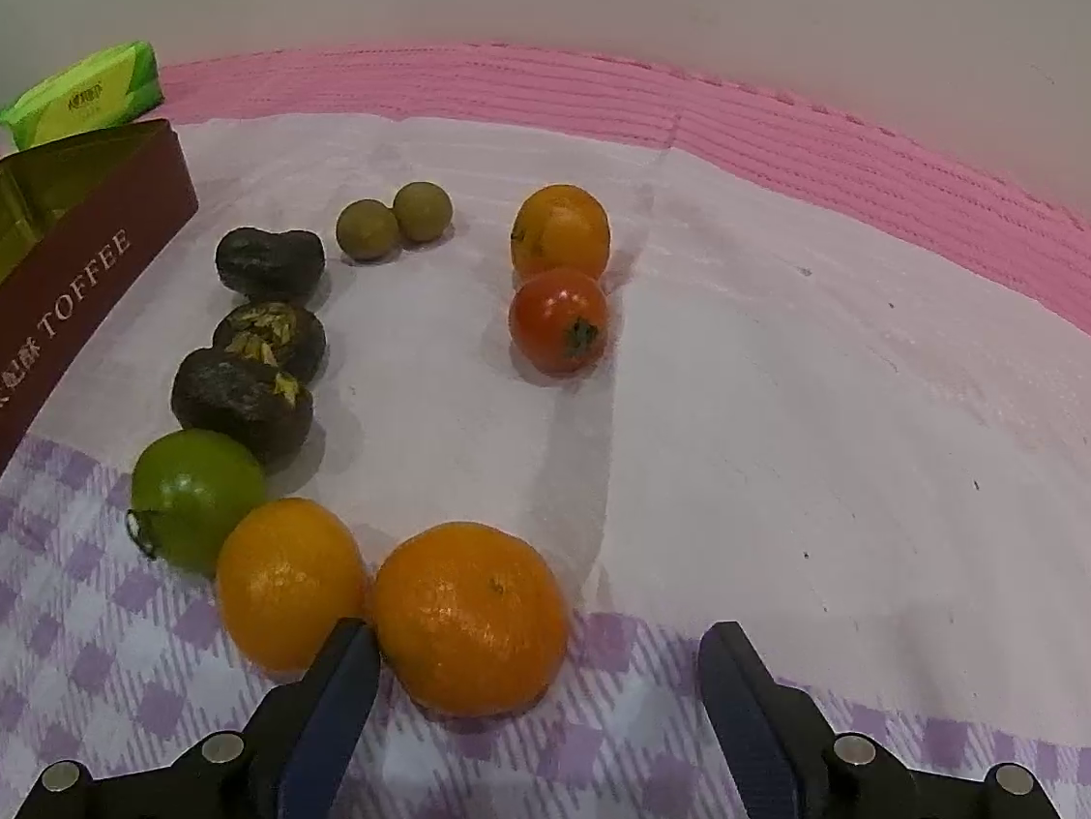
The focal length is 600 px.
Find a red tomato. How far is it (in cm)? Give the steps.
Pixel: (559, 322)
Opposite edges: (559, 270), (559, 377)
Size in the image = 377 - 270 = 107 px
Actual size: about 3.2 cm
Depth = focal length * actual size / size in the image = 600 * 3.2 / 107 = 17.9 cm
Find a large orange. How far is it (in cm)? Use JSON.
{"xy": [472, 618], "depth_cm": 10.9}
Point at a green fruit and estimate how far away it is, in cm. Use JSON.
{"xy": [196, 497], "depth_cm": 12.2}
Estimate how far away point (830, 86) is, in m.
0.319
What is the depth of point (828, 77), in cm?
31.5
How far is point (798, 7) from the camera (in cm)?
28.2
